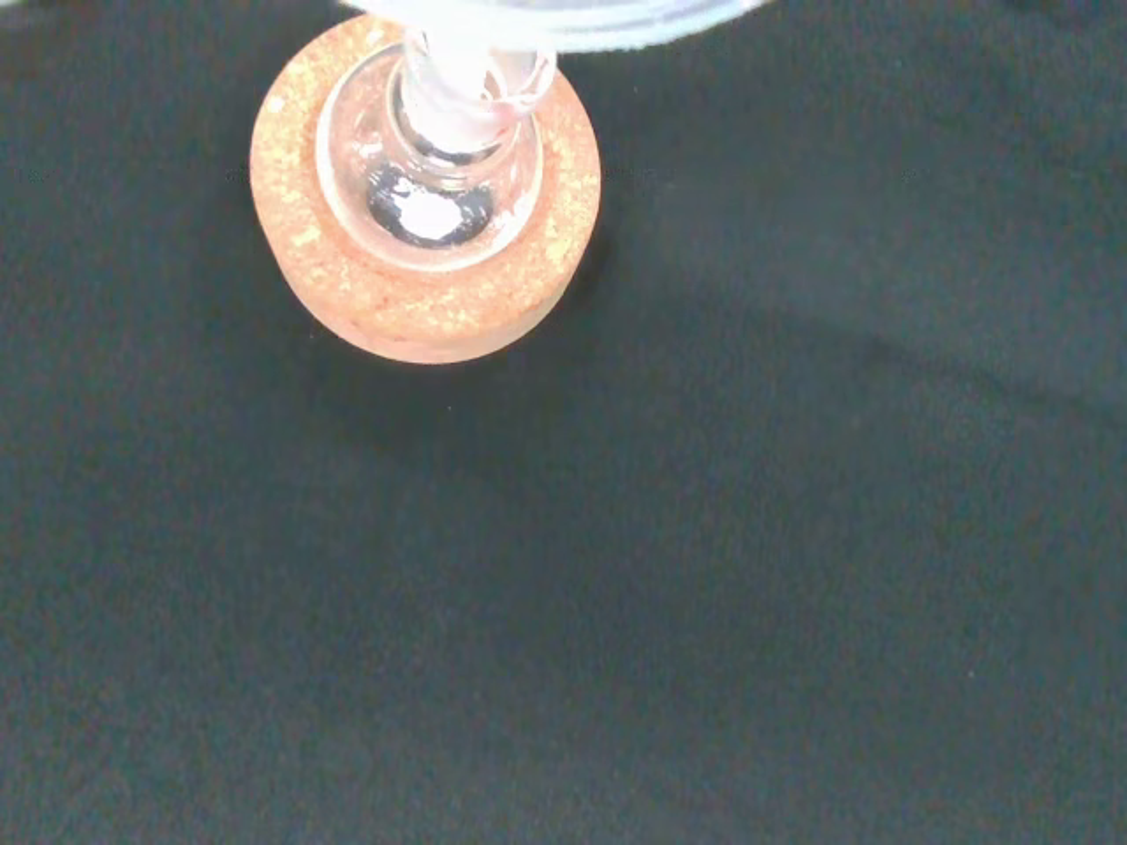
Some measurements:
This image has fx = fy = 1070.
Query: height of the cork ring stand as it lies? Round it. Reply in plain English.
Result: The cork ring stand rises 3 cm from the table.
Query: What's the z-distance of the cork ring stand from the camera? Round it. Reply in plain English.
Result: Relative to the camera, the cork ring stand sits at a depth of 24 cm.
